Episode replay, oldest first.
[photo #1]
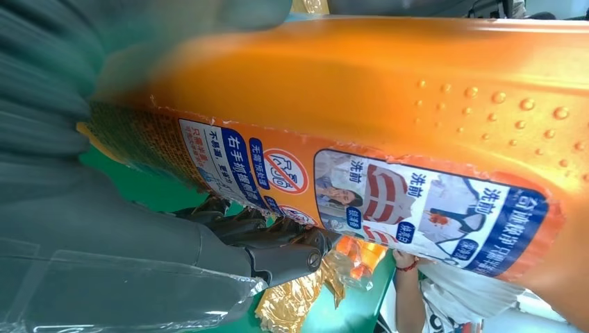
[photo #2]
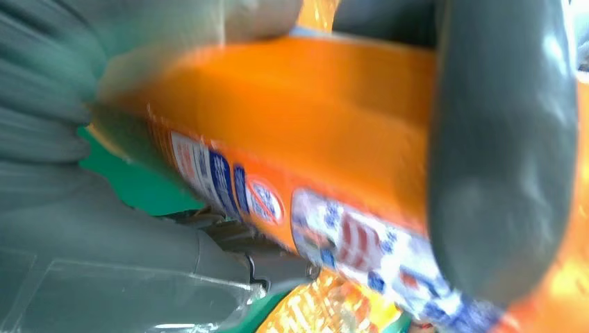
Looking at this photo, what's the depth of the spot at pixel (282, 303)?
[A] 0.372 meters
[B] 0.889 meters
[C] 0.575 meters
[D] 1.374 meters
A

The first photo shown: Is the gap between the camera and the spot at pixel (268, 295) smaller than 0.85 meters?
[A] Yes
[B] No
A

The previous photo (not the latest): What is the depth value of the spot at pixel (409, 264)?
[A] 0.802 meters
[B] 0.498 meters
A

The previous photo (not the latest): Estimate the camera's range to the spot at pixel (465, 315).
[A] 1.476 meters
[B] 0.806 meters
B

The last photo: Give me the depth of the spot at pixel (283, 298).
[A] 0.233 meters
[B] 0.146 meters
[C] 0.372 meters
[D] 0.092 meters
C

